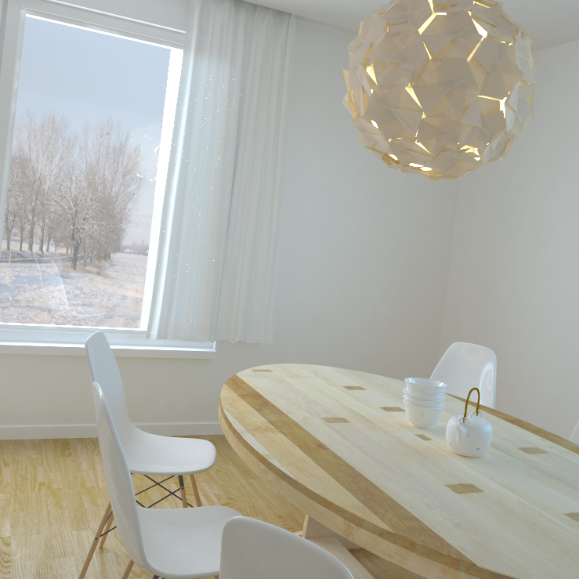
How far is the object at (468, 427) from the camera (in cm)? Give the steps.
Endpoints: (474, 387), (474, 457)
Physical size ≈ 22.4 cm
Size in the image = 457 - 387 = 70 px
Focal length ≈ 690 px
Distance from the camera = focal length * physical size / size in the image = 690 * 22.4 / 70 = 220.8 cm
